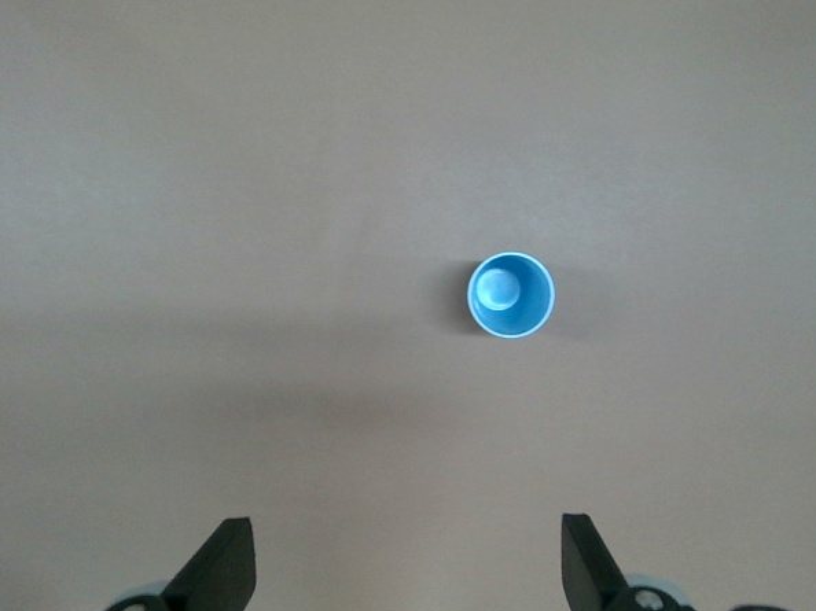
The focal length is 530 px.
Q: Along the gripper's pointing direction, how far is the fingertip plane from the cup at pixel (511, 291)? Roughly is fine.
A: That'd be 43 cm.
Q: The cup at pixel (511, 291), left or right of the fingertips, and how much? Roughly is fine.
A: Approximately 9 cm to the right.
